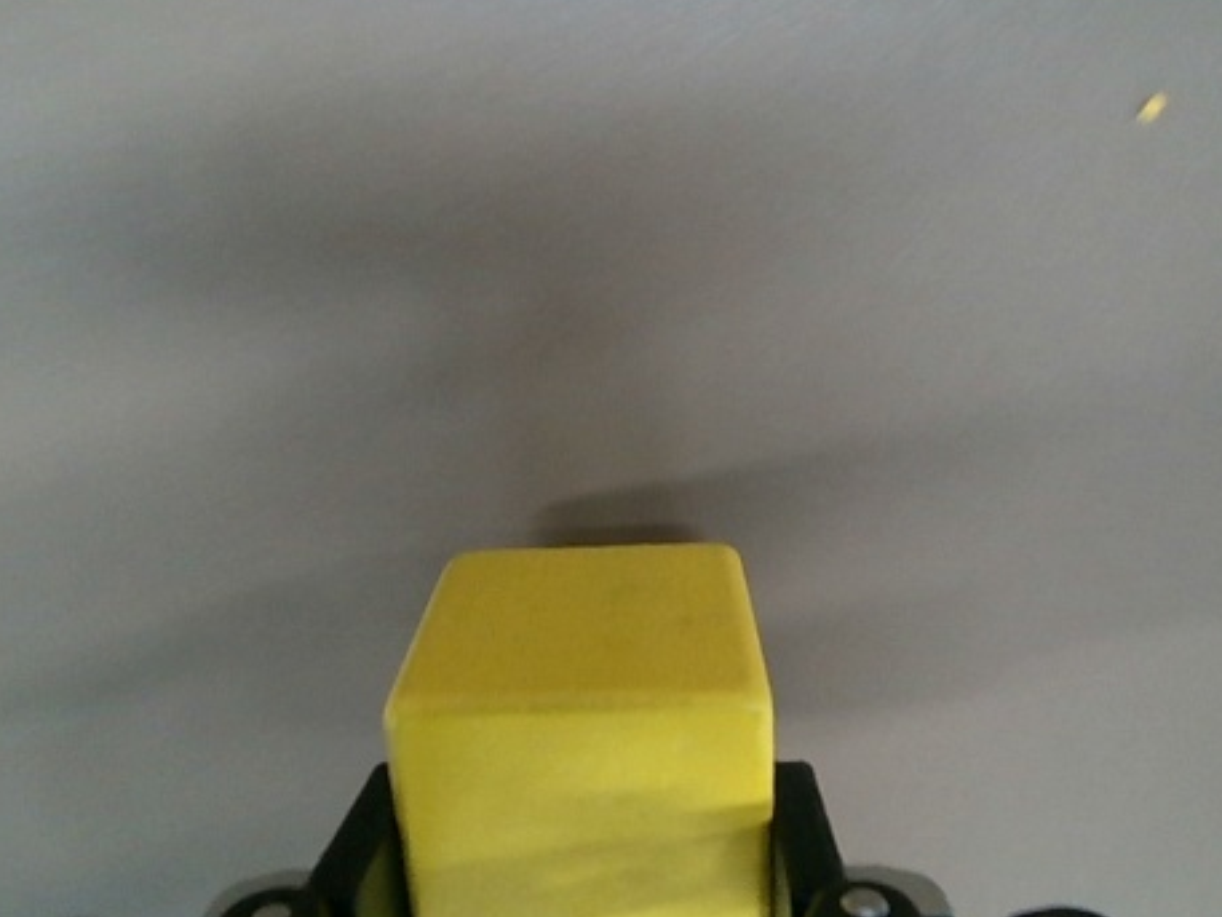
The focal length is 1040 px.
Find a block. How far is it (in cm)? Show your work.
Position in the image: (581, 709)
Endpoints: (393, 783), (770, 770)
Size in the image = √((770 − 393)² + (783 − 770)²) = 377 px
Real size ≈ 4.9 cm
Distance from the camera = focal length × real size ÷ size in the image = 1040 × 4.9 ÷ 377 = 13.5 cm
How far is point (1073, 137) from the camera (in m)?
0.165
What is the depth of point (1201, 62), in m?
0.161
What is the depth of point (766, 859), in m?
0.137
